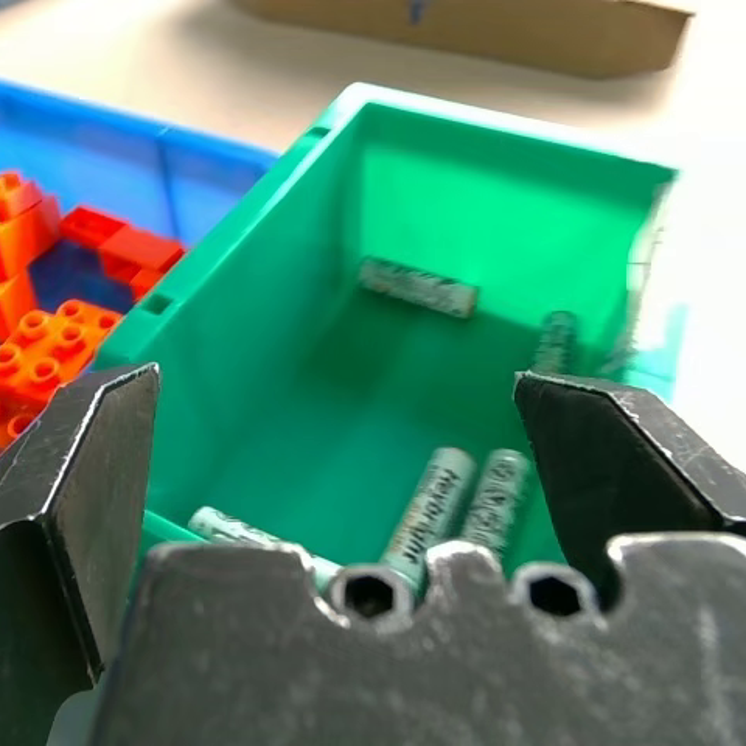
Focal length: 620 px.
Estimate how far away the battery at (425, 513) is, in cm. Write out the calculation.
Physical size ≈ 1.4 cm
Opposite edges: (409, 505), (449, 525)
Size in the image = √((449 − 409)² + (525 − 505)²) = 45 px
Depth = focal length × physical size / size in the image = 620 × 1.4 / 45 = 19.3 cm
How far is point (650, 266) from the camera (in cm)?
18.4
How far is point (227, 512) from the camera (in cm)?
20.6
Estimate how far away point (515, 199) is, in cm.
22.6
